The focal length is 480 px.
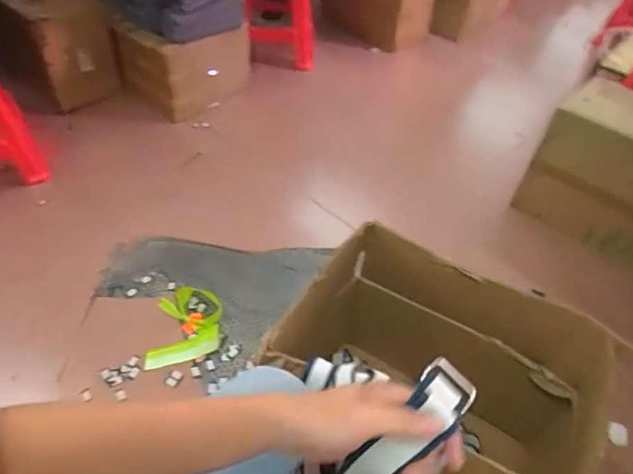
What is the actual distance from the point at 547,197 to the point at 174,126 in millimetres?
1456

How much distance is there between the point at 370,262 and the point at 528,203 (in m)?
0.978

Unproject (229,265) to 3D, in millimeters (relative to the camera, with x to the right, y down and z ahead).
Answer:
(-270, 87, 1493)

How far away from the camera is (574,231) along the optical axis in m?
1.680

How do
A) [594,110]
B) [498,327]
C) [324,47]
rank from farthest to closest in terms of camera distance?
[324,47] → [594,110] → [498,327]

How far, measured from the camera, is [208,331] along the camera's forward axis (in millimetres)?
1311

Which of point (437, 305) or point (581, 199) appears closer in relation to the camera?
point (437, 305)

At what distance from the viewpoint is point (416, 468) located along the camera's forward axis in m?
0.387

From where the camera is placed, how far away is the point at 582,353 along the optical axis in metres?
0.887

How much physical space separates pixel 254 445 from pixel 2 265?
1.703m

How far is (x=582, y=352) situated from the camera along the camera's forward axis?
0.885 metres

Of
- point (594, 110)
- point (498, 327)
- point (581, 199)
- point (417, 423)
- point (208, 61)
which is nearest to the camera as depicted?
point (417, 423)

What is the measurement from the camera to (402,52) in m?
2.737

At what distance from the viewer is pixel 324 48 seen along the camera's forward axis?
8.068 feet

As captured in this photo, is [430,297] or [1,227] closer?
[430,297]

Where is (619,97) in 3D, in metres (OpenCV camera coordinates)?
(0.911, -0.420, 1.450)

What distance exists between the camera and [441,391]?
1.317 ft

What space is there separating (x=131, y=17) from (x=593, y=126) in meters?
1.696

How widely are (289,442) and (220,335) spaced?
99.1 cm

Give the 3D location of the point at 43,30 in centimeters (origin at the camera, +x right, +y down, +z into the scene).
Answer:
(-100.0, -75.8, 176.5)

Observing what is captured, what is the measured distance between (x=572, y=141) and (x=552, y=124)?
0.280 feet

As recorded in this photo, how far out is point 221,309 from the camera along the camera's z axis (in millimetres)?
1384

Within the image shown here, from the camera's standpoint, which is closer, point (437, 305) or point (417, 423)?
point (417, 423)
